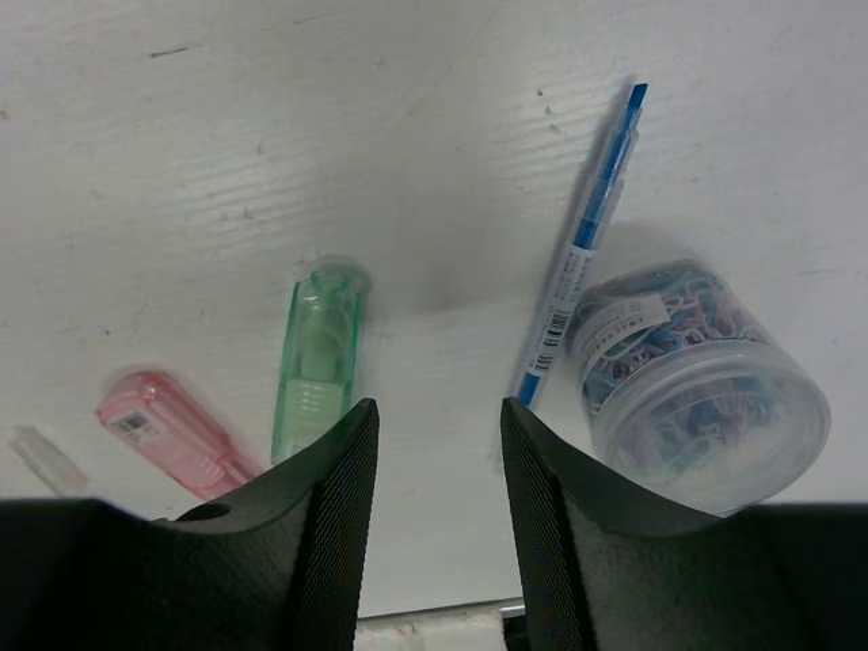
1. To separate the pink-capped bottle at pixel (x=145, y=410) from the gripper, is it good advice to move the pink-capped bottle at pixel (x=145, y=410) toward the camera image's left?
yes
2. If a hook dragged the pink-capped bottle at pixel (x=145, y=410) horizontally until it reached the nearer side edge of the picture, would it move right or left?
left
